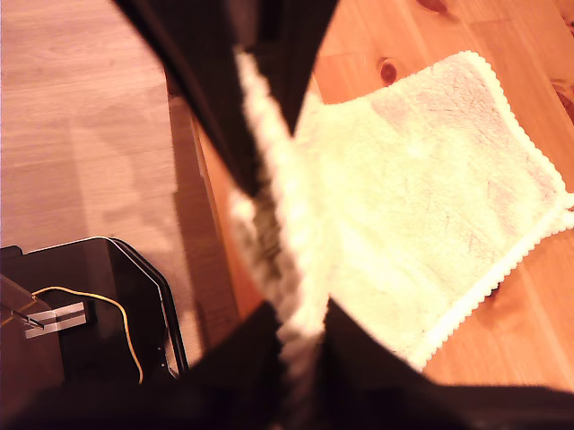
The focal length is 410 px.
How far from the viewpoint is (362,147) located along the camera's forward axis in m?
0.263

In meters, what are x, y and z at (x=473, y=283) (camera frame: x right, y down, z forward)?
(0.108, 0.041, 0.245)

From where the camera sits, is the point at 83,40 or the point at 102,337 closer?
the point at 102,337

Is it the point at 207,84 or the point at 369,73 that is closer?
the point at 207,84

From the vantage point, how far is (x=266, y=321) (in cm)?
10.6

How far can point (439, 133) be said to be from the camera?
0.277 m

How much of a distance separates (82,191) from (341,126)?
92.0 centimetres

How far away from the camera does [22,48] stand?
3.672 feet

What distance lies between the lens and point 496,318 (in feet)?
0.805

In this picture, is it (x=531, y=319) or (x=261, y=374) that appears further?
(x=531, y=319)

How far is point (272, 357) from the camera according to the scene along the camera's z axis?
3.96 inches

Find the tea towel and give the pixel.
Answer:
(421, 206)

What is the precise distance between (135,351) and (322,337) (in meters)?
0.806

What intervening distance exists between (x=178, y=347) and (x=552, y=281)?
77.2 cm

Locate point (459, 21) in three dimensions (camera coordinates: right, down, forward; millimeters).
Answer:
(132, -154, 325)

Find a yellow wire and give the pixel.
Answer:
[91, 293]

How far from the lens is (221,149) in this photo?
10.1 cm

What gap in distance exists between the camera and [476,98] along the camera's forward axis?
0.291 m

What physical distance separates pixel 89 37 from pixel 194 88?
1.295 meters
